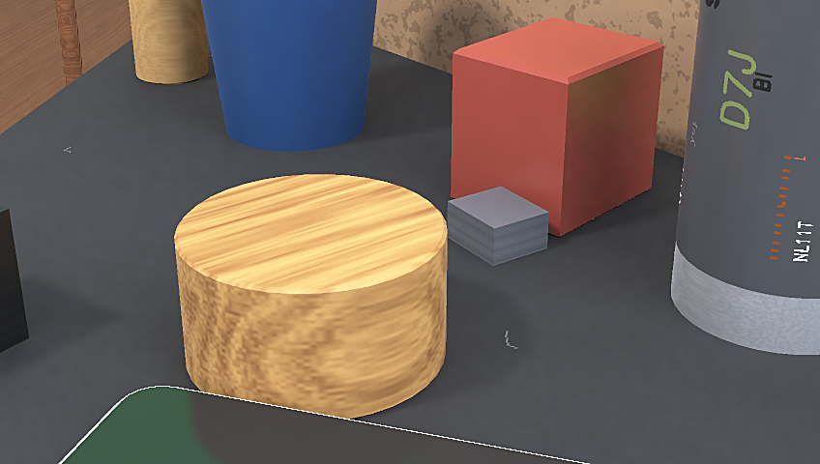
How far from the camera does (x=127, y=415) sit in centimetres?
25.1

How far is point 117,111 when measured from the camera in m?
0.44

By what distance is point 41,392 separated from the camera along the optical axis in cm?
27.3

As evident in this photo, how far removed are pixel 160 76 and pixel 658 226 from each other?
20.6cm

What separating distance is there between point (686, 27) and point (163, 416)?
215 mm

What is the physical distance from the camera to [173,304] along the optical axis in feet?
1.02

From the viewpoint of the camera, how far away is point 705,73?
27.9 centimetres

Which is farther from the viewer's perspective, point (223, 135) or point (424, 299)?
point (223, 135)

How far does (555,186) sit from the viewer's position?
33.7 cm

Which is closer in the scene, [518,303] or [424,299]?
[424,299]

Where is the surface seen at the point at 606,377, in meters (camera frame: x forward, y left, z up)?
(0.279, -0.045, -0.033)

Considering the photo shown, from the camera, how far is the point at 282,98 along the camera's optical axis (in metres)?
0.39

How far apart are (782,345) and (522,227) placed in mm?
76

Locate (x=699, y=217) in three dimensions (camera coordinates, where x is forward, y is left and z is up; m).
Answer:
(0.290, -0.068, 0.003)

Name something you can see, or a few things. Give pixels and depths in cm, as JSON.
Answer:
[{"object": "cylinder", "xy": [314, 293], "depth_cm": 24.8}]

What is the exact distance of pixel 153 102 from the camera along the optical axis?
1.462ft

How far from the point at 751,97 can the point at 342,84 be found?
0.534 feet

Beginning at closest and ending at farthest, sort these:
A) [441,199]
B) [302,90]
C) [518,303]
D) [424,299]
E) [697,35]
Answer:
[424,299] → [697,35] → [518,303] → [441,199] → [302,90]
